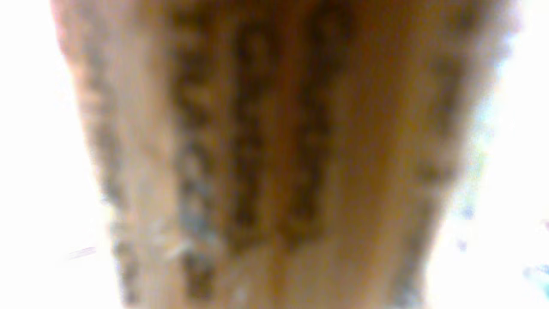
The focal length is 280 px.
Camera distance of the point at (37, 143), in cm?
Answer:
Along the camera's viewing axis, the point at (37, 143) is 30.9 centimeters out.
Report the depth value at the point at (14, 256). I need it in cm.
Answer:
The point at (14, 256) appears at a camera distance of 30.2 centimeters.
How far do you reckon the point at (14, 256) is from the point at (37, 143), in cm?
Answer:
The Euclidean distance from the point at (14, 256) to the point at (37, 143) measures 12.5 centimeters.
Has the point at (15, 139) got more than 21 centimeters of space between it and the camera? Write 1 for yes and 0 for no.
Answer:
1
Are the camera and the point at (35, 295) separated by more than 16 centimeters? Write 1 for yes and 0 for no.
Answer:
1
